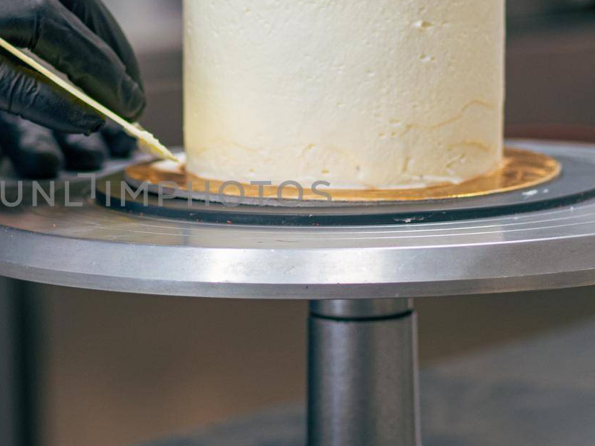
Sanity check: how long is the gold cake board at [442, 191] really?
About 20.2 cm.
